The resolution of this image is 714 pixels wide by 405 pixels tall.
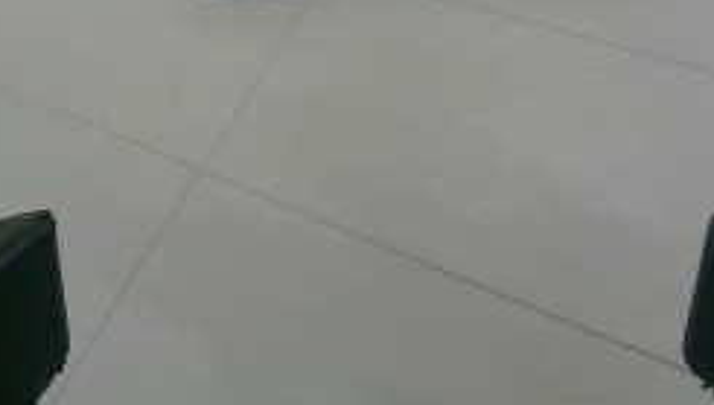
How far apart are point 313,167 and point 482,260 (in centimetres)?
5.8

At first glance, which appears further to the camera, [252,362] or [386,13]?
[386,13]

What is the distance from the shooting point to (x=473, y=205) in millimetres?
188

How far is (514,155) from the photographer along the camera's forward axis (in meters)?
0.194

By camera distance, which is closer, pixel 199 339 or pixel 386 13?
pixel 199 339

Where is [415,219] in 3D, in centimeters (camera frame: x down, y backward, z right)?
(0.5, -18.7, 1.7)

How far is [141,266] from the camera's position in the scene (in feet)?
0.615

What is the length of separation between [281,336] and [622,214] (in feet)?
0.334

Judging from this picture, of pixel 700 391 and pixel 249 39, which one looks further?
pixel 249 39

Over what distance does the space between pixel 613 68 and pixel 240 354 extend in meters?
0.144

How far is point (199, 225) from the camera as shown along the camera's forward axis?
19.2 cm

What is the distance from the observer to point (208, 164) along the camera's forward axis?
20.1 cm

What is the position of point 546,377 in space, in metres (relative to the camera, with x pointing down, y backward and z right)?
(0.045, -0.166, 0.048)

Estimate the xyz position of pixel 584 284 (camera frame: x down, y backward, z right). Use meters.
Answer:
(0.022, -0.176, 0.061)

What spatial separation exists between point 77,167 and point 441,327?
0.128 metres

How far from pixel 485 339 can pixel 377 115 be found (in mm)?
77

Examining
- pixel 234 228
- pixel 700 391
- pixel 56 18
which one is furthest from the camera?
pixel 56 18

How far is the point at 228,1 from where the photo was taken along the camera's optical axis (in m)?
0.230

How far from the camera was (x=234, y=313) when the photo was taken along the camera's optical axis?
179 millimetres

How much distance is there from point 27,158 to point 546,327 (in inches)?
6.81

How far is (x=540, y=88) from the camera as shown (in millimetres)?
203

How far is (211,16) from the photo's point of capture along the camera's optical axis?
22.8 centimetres

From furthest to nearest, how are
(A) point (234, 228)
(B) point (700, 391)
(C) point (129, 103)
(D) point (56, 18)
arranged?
(D) point (56, 18) → (C) point (129, 103) → (A) point (234, 228) → (B) point (700, 391)
